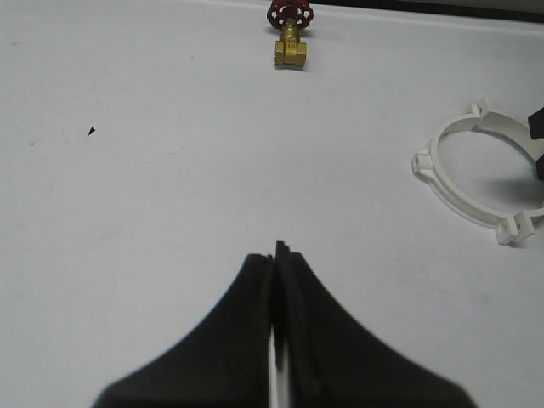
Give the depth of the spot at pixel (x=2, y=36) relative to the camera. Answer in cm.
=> About 44.6 cm
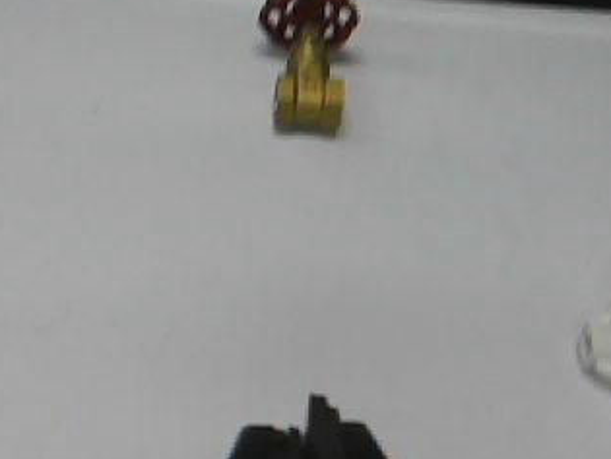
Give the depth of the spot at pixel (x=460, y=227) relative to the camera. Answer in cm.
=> About 45.5 cm
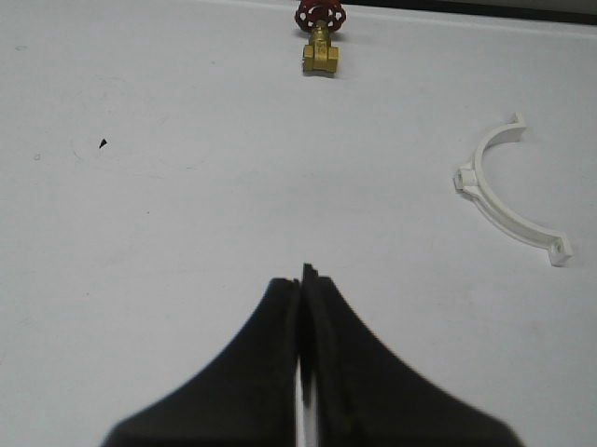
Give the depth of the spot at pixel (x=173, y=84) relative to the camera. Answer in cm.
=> About 43.6 cm
